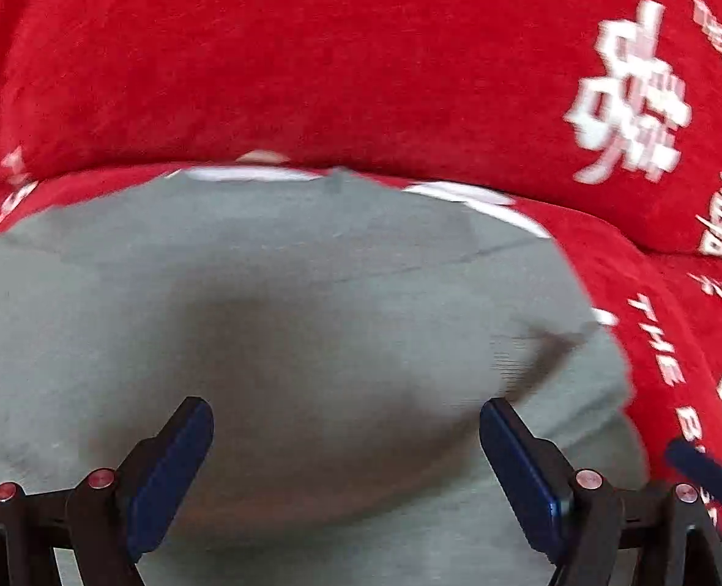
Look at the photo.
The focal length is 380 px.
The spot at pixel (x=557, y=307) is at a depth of 24 centimetres.
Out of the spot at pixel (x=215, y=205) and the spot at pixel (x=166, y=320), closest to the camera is the spot at pixel (x=166, y=320).
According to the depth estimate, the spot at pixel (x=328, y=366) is 18 centimetres from the camera.
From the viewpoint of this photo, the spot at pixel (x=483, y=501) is 15 centimetres away.
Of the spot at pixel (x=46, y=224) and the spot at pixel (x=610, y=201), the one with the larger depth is the spot at pixel (x=610, y=201).
